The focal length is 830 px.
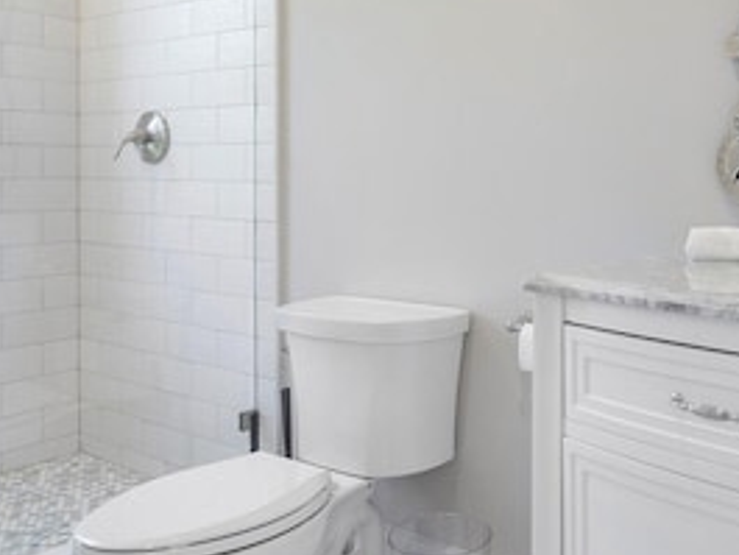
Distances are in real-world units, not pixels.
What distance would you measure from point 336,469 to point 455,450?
0.29 metres

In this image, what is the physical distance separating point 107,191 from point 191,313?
1.69 feet

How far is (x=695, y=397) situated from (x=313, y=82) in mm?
1537

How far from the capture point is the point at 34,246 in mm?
2874

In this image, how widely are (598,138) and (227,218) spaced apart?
50.8 inches

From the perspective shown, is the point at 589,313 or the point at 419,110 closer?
the point at 589,313

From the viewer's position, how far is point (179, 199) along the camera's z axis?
2749 millimetres

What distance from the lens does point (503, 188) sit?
6.19ft

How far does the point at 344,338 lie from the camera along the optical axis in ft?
6.38

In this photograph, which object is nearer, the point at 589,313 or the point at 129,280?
the point at 589,313

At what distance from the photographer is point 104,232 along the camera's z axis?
2915 mm

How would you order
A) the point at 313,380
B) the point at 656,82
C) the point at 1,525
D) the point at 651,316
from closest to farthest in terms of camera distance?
the point at 651,316 < the point at 656,82 < the point at 313,380 < the point at 1,525

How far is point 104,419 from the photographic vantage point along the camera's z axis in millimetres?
2938

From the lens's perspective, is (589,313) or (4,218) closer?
(589,313)

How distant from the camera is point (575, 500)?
131 centimetres

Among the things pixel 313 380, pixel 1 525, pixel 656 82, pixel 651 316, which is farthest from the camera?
pixel 1 525

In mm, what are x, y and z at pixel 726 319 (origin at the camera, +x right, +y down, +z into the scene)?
(472, 58, 1044)

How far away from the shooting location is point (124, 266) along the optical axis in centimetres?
290

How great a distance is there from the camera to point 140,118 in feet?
9.25

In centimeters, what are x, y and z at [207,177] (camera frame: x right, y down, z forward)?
(-47, -32, 265)

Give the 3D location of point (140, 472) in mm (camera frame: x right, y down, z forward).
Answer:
(-676, 585, 2886)

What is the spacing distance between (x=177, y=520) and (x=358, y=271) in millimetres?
821

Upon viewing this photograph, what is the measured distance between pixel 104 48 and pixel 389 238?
1.34 meters
